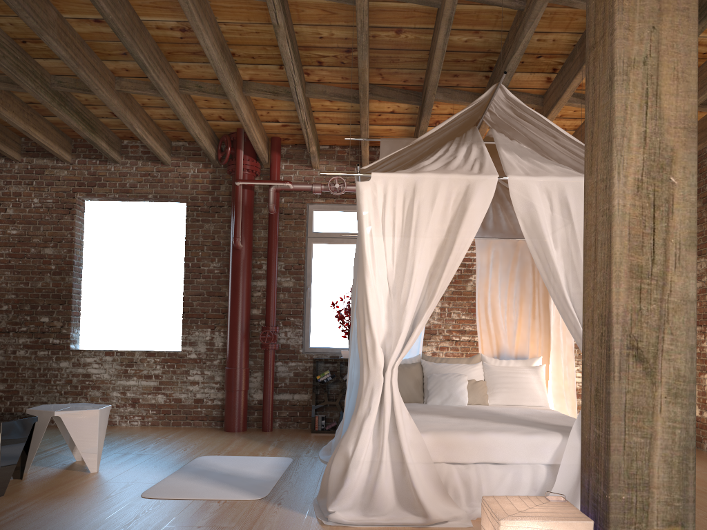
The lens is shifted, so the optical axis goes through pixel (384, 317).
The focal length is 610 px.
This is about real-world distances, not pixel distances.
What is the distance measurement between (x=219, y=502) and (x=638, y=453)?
2.83 metres

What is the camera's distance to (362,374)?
3754mm

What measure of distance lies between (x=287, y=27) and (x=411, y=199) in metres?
1.80

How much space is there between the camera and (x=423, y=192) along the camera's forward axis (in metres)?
3.70

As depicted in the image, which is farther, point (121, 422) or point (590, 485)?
point (121, 422)

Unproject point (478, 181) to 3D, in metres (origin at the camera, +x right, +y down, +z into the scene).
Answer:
(0.57, -0.83, 3.72)

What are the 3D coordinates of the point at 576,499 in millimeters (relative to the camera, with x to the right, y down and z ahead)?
(1133, 1066, 3560)

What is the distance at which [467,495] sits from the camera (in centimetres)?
374

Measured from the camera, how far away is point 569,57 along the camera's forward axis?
5098 millimetres

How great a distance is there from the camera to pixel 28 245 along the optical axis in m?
7.15

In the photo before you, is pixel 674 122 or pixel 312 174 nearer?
pixel 674 122

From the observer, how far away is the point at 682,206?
2032 mm

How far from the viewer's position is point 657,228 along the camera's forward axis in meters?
2.03

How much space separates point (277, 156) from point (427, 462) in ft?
14.9

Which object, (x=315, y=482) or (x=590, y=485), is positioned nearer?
(x=590, y=485)

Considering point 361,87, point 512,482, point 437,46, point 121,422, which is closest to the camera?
point 512,482

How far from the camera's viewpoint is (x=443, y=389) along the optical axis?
5440 millimetres

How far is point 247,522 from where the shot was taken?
3.54 meters

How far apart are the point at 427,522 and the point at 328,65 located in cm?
393

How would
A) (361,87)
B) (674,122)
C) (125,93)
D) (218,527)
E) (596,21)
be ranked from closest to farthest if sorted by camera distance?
(674,122)
(596,21)
(218,527)
(361,87)
(125,93)

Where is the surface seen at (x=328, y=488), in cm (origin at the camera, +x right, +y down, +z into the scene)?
(-33, 103, 368)

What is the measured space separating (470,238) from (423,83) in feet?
8.31

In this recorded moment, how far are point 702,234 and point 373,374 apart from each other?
4453mm
